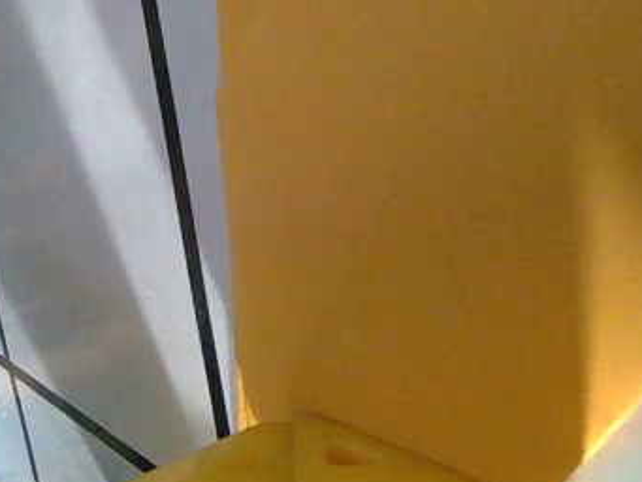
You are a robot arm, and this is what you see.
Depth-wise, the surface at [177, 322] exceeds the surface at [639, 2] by 6.6 centimetres.
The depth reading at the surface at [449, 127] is 6.5 centimetres.
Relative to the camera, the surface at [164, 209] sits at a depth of 10.8 centimetres.
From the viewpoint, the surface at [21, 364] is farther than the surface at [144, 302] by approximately 6.1 centimetres.
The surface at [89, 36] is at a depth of 11.0 centimetres.
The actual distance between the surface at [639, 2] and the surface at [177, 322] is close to 8.4 centimetres.
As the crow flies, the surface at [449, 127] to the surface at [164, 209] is 5.6 centimetres.
